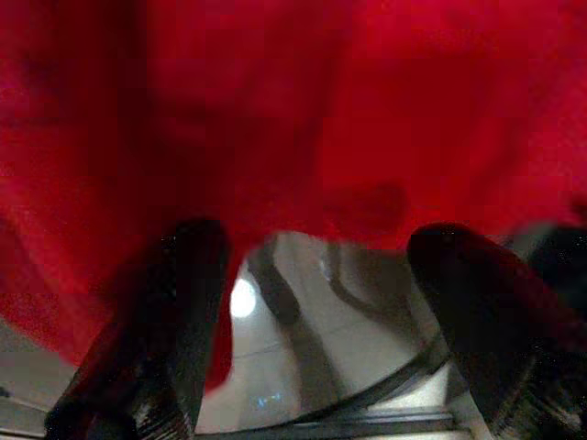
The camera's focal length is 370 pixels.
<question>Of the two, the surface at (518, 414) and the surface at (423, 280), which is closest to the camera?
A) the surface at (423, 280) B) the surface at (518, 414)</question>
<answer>B</answer>
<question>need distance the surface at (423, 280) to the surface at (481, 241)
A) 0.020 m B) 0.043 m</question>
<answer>A</answer>
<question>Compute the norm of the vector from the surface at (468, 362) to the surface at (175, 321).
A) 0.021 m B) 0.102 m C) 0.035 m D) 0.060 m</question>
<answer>D</answer>
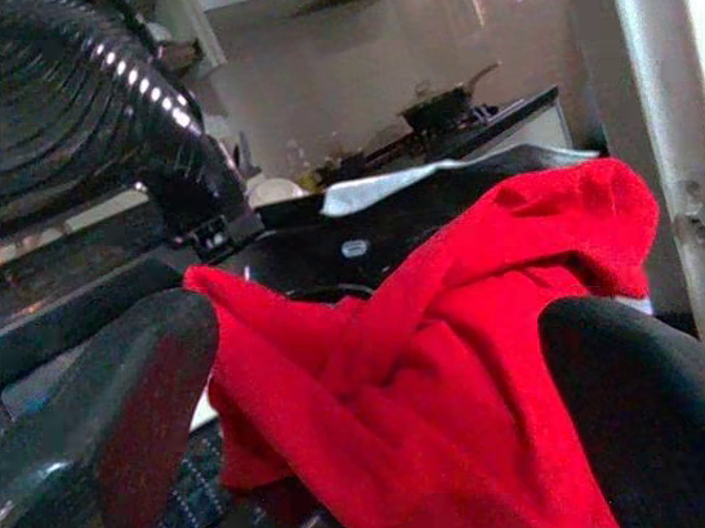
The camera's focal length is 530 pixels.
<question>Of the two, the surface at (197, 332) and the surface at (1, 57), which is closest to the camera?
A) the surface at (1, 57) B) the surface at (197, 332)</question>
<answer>B</answer>
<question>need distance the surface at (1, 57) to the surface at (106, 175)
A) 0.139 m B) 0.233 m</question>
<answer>A</answer>
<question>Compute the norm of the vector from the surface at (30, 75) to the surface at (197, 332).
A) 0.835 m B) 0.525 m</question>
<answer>B</answer>
